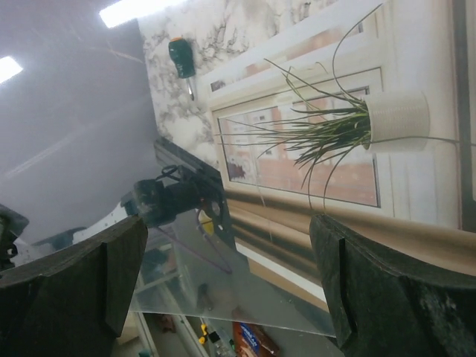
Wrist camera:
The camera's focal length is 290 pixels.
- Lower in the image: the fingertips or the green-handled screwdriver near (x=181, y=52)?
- In the image, the fingertips appear lower than the green-handled screwdriver near (x=181, y=52).
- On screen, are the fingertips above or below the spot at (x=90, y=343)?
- The fingertips appear above the spot at (x=90, y=343) in the photo.
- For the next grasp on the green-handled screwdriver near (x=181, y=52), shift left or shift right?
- Left, no doubt.
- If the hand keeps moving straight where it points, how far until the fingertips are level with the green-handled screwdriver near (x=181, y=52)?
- I'd say 37.1 centimetres.
